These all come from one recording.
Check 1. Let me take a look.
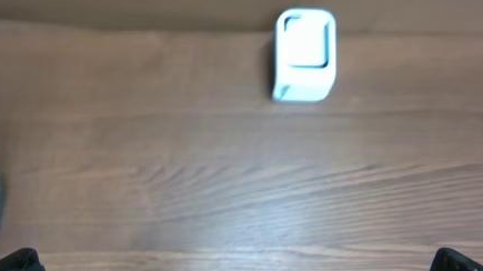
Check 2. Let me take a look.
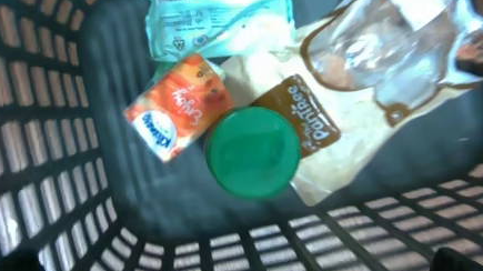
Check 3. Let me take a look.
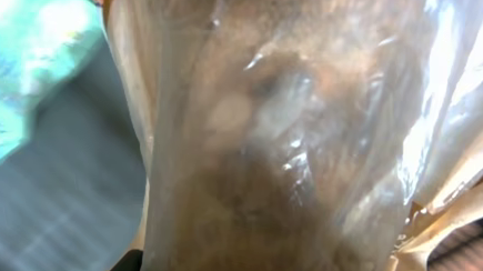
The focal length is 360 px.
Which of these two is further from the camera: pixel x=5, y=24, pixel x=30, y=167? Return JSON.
{"answer": "pixel x=30, y=167"}
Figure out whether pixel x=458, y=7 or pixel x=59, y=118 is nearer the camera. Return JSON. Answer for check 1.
{"answer": "pixel x=59, y=118"}
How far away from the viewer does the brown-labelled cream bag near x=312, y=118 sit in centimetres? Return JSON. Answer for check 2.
{"answer_cm": 33.1}
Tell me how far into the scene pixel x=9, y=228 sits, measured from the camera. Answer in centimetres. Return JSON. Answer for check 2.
{"answer_cm": 16.6}
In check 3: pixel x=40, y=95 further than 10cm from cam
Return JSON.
{"answer": true}
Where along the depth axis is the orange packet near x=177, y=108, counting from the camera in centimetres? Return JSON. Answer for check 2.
{"answer_cm": 28.3}
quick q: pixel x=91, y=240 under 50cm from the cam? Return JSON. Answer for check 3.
{"answer": true}
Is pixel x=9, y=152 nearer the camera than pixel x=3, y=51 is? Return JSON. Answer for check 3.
{"answer": false}
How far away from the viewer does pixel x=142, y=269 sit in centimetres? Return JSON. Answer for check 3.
{"answer_cm": 7.5}
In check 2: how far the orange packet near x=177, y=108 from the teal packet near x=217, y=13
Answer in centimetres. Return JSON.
{"answer_cm": 8.6}
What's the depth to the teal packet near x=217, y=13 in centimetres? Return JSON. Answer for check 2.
{"answer_cm": 30.0}
